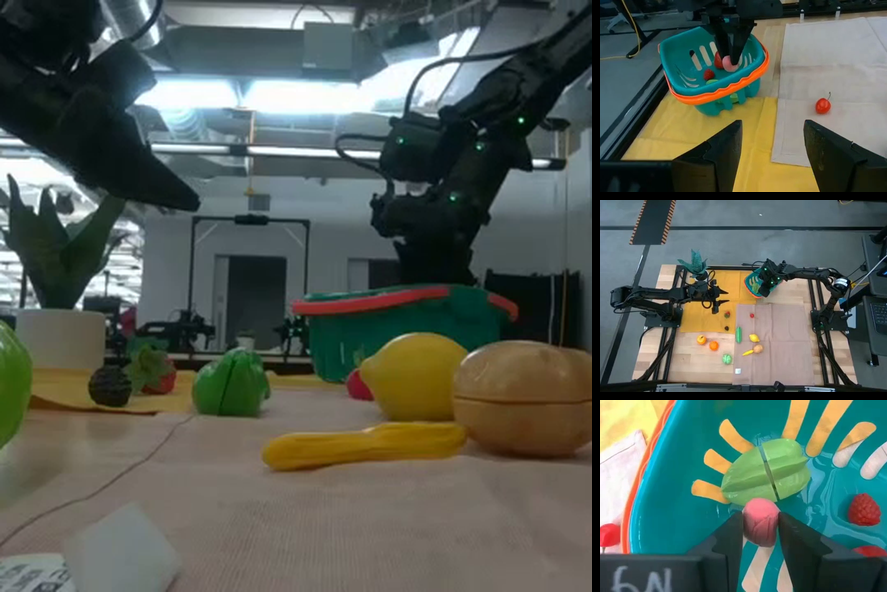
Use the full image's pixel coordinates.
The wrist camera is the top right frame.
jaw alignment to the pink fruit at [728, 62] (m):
left: 0.066 / up: 0.008
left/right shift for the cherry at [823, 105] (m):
right: 0.094
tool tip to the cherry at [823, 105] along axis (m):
0.163
